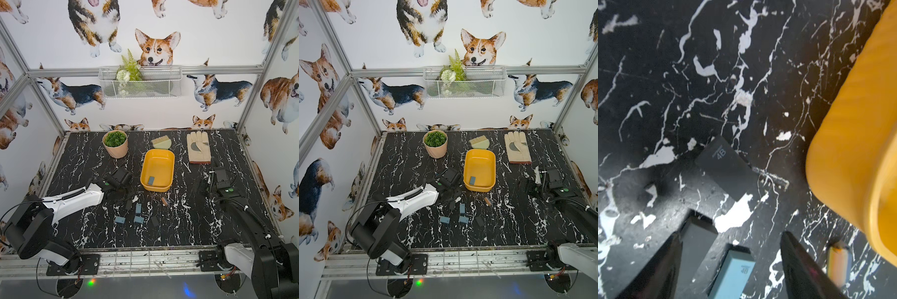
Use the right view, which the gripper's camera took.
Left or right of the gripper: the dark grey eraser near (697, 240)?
left
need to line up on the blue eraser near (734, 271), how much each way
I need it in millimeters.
right by 1 and down by 62
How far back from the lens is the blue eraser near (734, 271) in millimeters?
138
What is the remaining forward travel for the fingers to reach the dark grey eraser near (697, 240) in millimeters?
18
